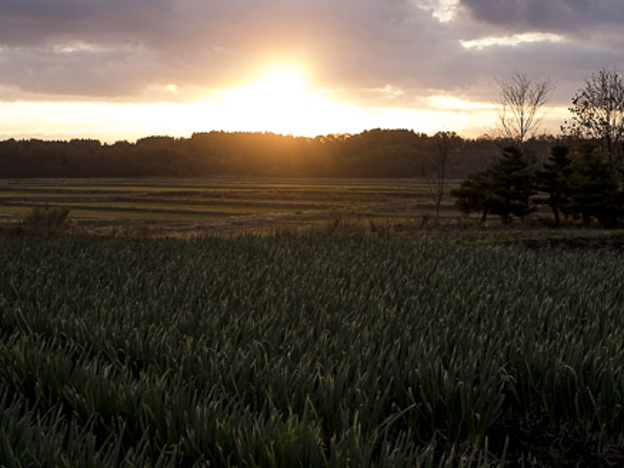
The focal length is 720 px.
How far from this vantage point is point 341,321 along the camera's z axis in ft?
24.0

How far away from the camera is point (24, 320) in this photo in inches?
296

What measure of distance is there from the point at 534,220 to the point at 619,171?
4499mm

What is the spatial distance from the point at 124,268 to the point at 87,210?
38.1m

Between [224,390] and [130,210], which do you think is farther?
[130,210]

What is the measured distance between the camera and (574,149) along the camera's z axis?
46646mm

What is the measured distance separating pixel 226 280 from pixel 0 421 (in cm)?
639

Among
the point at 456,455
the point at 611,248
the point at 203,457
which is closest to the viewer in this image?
the point at 203,457

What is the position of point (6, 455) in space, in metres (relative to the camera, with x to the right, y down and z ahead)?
(-1.75, 1.27, 4.03)

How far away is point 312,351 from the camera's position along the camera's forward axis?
6304 millimetres

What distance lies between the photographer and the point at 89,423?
4843mm

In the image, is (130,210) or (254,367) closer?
(254,367)

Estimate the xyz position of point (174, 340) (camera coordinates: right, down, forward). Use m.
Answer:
(-1.27, 0.98, 6.61)

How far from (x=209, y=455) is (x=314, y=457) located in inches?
29.4

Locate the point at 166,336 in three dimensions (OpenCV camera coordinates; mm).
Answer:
(-1289, 903, 6328)

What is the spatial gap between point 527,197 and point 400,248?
20.3 metres

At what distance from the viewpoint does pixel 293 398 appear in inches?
196

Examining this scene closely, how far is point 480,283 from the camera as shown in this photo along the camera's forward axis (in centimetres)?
1053

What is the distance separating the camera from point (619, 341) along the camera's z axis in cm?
642

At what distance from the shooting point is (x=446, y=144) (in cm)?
4199

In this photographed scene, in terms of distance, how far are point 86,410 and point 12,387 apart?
3.90ft

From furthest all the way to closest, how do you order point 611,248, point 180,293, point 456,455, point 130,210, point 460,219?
point 130,210 → point 460,219 → point 611,248 → point 180,293 → point 456,455
